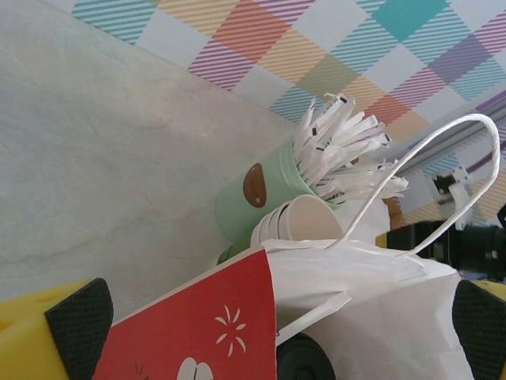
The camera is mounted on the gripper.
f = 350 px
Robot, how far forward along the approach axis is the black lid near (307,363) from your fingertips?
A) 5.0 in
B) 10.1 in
A

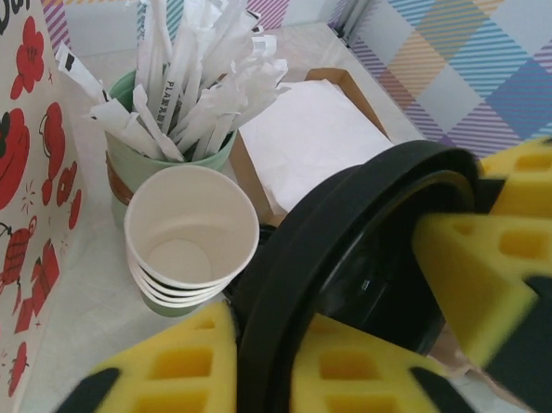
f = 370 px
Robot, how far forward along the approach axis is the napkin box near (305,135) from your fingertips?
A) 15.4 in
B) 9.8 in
A

